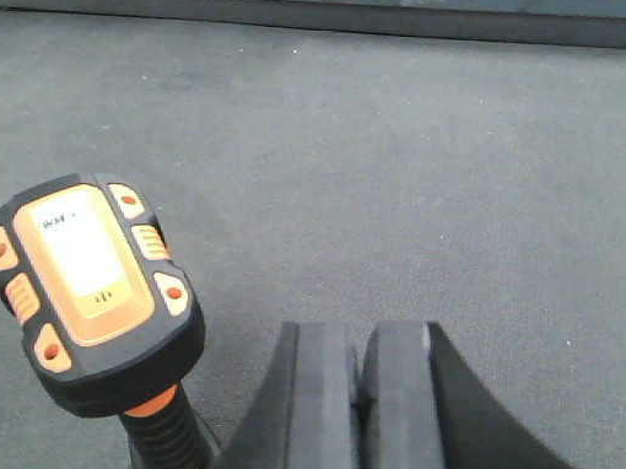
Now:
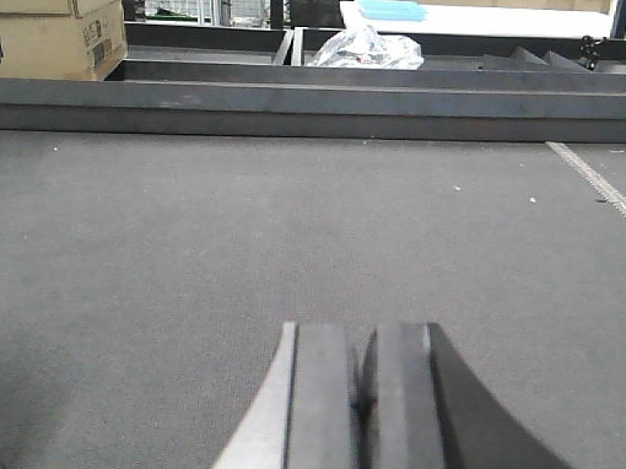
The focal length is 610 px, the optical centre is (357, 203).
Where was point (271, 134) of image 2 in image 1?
[524, 40]
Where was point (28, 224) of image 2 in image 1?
[267, 144]
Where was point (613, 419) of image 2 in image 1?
out of view
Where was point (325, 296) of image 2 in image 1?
[581, 287]
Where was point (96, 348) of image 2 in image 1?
[323, 312]
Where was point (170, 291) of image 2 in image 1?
[399, 250]
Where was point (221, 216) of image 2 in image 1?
[460, 154]
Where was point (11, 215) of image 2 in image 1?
[252, 132]
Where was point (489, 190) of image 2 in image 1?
out of view
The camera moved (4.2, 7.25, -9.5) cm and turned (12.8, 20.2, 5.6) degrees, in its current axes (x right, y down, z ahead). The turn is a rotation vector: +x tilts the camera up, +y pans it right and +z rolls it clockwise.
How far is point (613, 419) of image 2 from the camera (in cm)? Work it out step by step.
Same point in image 1: out of view, so can't triangulate
Depth by eye ≈ 43.9 cm
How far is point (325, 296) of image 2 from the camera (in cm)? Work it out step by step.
Same point in image 1: (581, 287)
Lens distortion: small
Without the rotation = (581, 287) rotated by (-12.8, -20.2, -5.6) degrees = (375, 411)
Parallax in y = 411 - 296 = 115 px
Pixels from centre = 411 - 203 = 208 px
Depth = (focal length * move down - pixels from centre * move ahead) / parallax = (610 * 7.25 - 208 * (-9.5)) / 115 = (4422.5 - (-1976)) / 115 = 6398.5 / 115 = 55.6 cm
